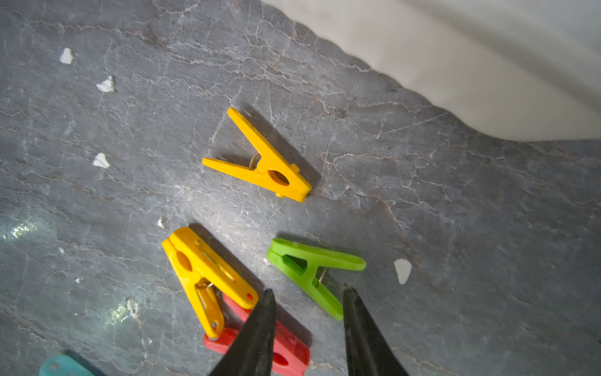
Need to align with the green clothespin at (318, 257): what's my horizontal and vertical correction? 0.2 in to the right, 0.4 in up
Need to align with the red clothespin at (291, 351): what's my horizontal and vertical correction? 0.3 in to the left, 1.3 in down
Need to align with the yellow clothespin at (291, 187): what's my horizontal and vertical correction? 0.3 in to the left, 1.6 in up
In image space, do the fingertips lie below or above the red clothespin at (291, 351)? above
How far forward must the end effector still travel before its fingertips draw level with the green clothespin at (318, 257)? 0.6 in
